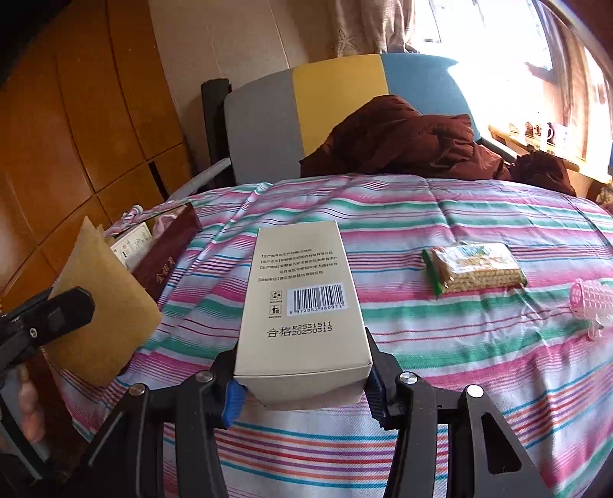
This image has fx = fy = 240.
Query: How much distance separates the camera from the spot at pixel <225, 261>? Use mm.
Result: 267 mm.
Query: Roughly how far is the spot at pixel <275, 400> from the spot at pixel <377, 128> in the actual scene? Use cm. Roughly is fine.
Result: 41 cm.
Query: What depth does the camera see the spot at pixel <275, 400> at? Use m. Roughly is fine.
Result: 0.09 m.
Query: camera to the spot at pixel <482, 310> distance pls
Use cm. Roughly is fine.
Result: 15 cm.
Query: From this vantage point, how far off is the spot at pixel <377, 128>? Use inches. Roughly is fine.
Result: 13 in.
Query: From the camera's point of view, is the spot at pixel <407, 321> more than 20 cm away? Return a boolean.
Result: False
